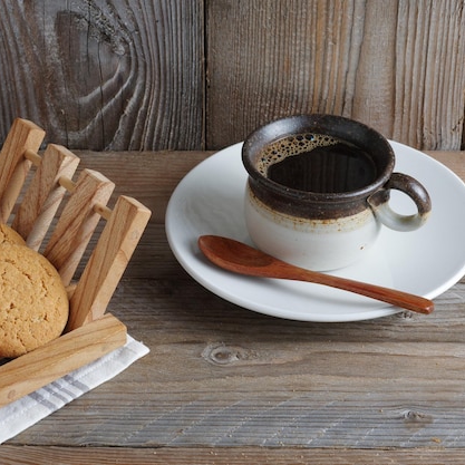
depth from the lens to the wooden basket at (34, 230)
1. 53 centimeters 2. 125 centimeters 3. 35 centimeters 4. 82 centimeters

4.

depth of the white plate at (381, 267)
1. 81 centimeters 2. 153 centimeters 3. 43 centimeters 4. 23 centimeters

1.

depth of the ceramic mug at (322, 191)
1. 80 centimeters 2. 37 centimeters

1.

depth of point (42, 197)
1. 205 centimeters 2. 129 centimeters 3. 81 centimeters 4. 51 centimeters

3.

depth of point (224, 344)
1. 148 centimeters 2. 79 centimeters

2.

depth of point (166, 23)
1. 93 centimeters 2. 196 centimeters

1.

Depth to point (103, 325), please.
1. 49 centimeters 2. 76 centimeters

2.

